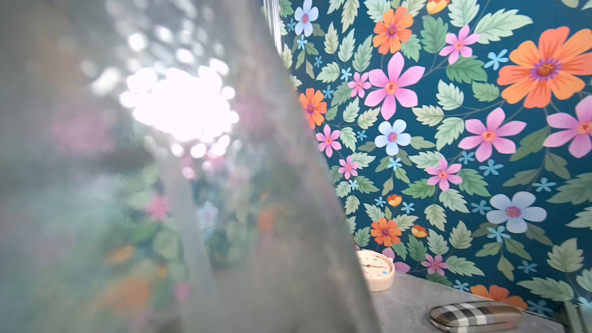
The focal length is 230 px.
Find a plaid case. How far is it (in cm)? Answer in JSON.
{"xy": [476, 316], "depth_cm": 42.4}
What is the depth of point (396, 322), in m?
0.479
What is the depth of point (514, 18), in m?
0.396
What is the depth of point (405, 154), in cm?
57.9
